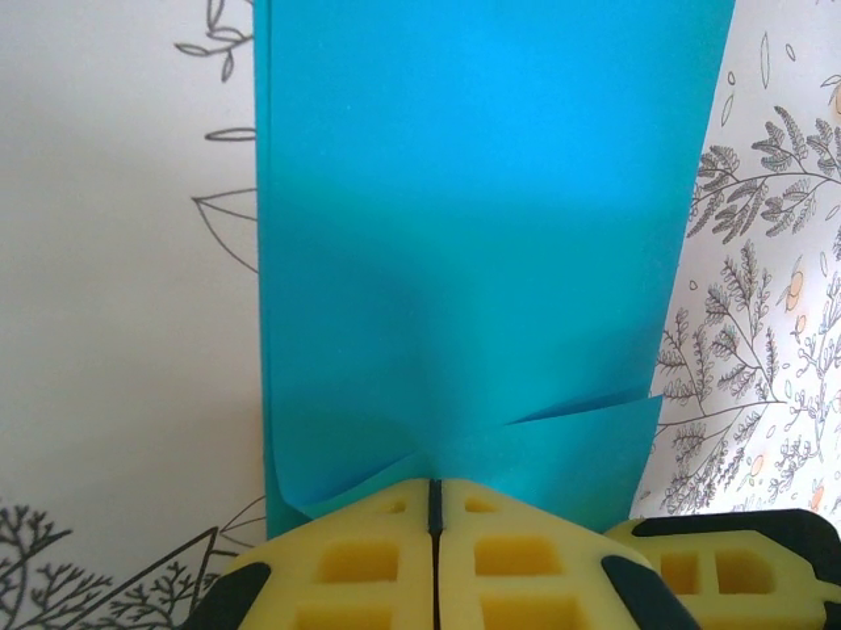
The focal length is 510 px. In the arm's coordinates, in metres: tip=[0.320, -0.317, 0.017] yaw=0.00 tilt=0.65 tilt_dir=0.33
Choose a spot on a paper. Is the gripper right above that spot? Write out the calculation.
Paper: at (486, 263)
Spot straight below the gripper: (428, 497)
Offset right in the picture ≈ 0.012 m
Offset up in the picture ≈ 0.043 m
Picture right, in the arm's axes = (cos(yaw), sin(yaw)) = (cos(0.00), sin(0.00)) = (1.000, 0.000)
Picture up, in the arm's axes = (-sin(yaw), cos(yaw)) = (0.000, 1.000)
Move = offset right × picture right + offset up × picture up = 0.012 × (1.000, 0.000) + 0.043 × (0.000, 1.000) = (0.012, 0.043) m
Goal = tip + move = (0.320, -0.317) + (0.012, 0.043) = (0.332, -0.274) m
Length of the move = √(0.012² + 0.043²) = 0.045 m
Lined up (within 0.02 m)? 0.045 ≥ 0.02, so no
